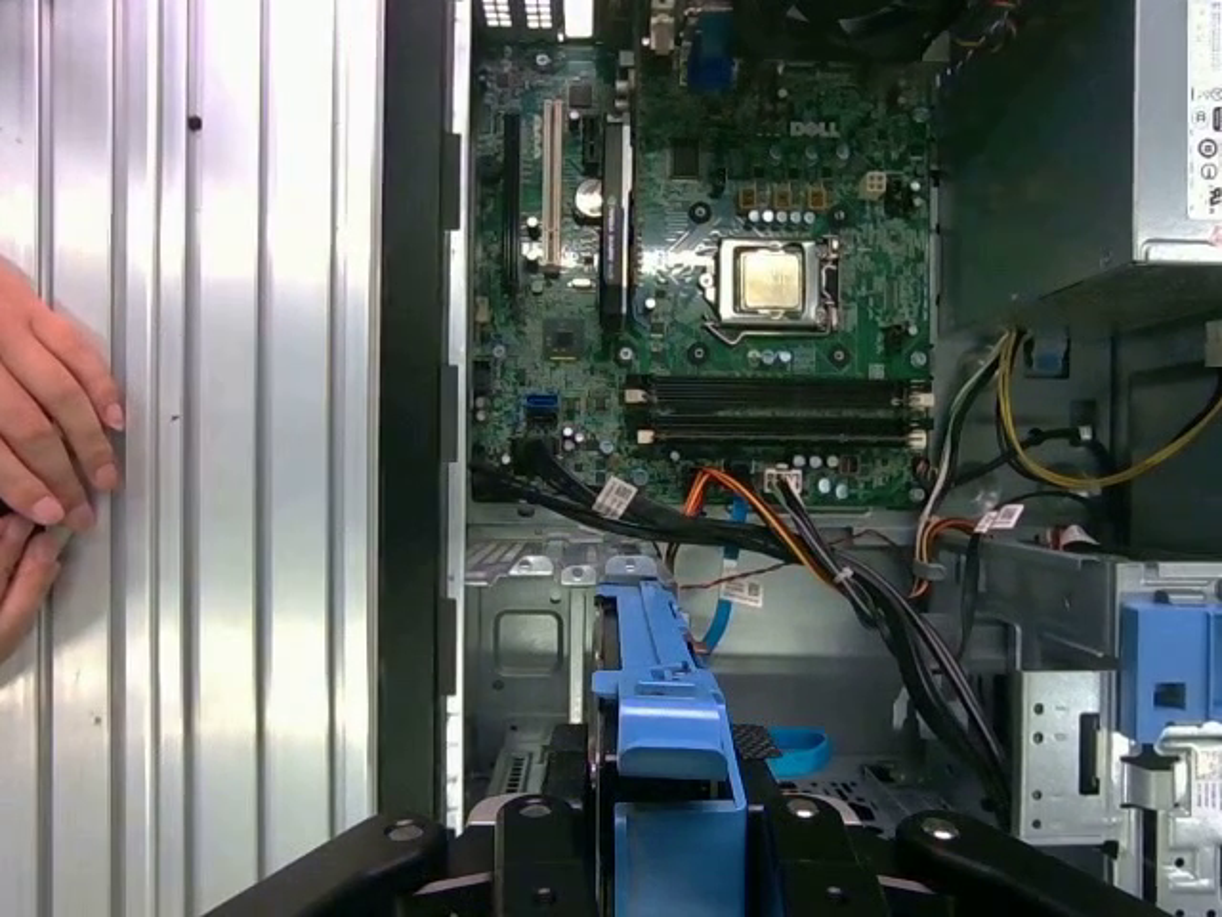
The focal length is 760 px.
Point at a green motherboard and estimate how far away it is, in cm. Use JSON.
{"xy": [778, 237], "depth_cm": 40.1}
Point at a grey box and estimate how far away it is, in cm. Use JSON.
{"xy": [1072, 230], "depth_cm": 29.9}
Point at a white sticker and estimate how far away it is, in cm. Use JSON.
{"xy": [617, 491], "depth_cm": 32.9}
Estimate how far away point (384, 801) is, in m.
0.241
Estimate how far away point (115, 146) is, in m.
0.414
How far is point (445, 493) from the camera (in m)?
0.246
